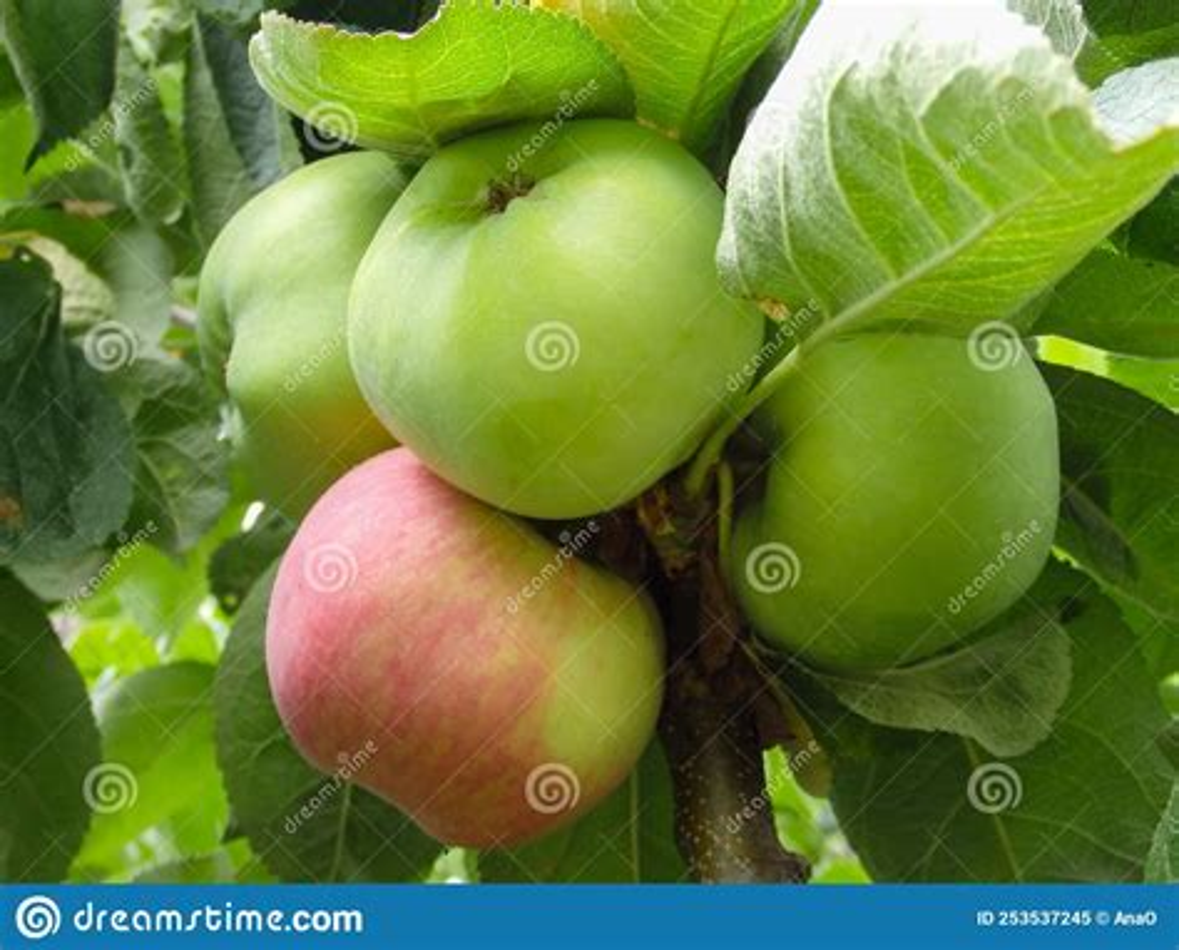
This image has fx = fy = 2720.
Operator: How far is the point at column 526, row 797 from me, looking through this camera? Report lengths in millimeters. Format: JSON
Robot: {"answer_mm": 495}
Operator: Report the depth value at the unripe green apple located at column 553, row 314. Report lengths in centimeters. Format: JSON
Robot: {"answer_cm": 45.6}
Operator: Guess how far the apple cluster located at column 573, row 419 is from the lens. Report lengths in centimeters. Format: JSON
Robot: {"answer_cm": 46.1}
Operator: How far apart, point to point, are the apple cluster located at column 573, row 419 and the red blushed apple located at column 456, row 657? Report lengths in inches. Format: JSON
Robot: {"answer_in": 2.0}
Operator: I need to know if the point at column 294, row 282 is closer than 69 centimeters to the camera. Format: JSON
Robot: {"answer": true}
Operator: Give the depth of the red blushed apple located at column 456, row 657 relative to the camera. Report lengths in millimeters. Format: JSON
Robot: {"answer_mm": 483}
